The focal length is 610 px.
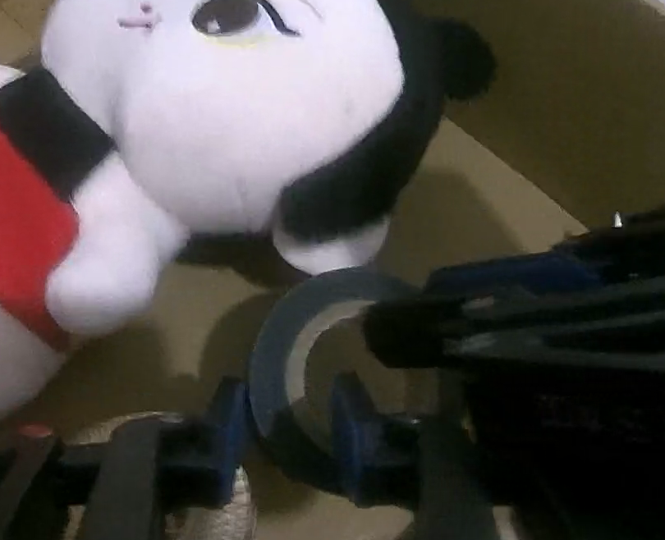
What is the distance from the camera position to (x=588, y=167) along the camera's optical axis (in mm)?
266

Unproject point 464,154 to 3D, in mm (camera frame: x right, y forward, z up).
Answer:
(66, 294, 57)

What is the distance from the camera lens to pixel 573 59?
0.797ft

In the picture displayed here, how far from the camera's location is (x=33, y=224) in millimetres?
158

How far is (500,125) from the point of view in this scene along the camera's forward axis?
28.8 centimetres

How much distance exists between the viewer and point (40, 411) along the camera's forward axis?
202 millimetres

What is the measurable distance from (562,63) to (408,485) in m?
0.215

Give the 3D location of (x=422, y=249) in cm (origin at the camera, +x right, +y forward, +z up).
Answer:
(3.9, 26.0, 0.9)

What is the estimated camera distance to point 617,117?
243 millimetres

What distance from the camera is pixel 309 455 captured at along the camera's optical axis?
5.41 inches

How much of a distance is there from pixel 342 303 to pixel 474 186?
5.85 inches

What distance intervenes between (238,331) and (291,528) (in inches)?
3.03

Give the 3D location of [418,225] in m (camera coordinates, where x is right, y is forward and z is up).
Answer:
(0.038, 0.267, 0.020)

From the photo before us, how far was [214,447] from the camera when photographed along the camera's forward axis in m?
0.102

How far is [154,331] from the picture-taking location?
8.81 inches
